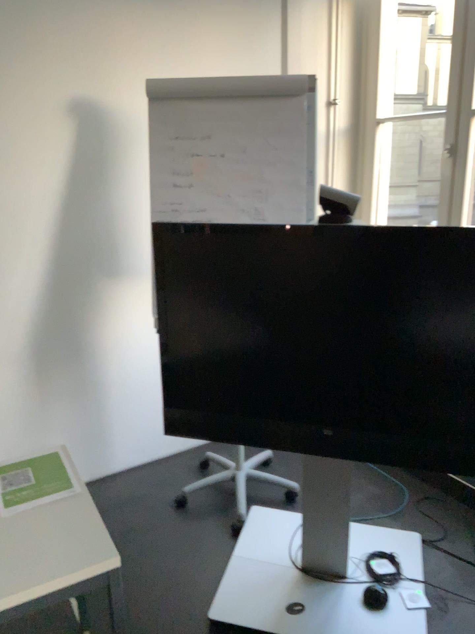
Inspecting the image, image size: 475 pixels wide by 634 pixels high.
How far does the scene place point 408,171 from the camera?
350cm

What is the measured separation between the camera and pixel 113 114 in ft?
8.07

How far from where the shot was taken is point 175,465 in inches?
113

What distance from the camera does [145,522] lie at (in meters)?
2.45

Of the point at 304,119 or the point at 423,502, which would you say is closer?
the point at 304,119

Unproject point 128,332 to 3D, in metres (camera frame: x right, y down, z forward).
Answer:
(-0.56, 0.11, 2.76)

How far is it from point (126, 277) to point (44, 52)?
1.06 meters

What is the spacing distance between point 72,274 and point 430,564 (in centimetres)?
200

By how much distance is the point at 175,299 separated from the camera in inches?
76.6

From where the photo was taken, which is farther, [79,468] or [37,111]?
[79,468]

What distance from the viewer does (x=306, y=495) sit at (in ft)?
6.68

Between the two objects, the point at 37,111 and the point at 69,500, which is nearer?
the point at 69,500

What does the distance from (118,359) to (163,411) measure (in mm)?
729

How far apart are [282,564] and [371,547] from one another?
15.5 inches

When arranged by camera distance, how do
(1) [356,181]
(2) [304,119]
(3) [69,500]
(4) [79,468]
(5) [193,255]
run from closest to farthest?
(3) [69,500], (5) [193,255], (2) [304,119], (4) [79,468], (1) [356,181]

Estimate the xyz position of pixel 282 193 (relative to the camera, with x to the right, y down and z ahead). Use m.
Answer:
(0.20, -0.50, 2.29)

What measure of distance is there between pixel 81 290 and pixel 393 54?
233 cm

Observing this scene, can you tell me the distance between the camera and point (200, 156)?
230 cm

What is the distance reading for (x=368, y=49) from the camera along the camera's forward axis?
9.84 ft

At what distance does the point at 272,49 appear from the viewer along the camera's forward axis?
2.79 m

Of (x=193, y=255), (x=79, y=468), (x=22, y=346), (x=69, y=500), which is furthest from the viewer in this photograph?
(x=79, y=468)

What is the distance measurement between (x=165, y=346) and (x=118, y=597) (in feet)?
2.95

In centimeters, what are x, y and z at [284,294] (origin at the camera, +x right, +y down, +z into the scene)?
(17, -5, 183)
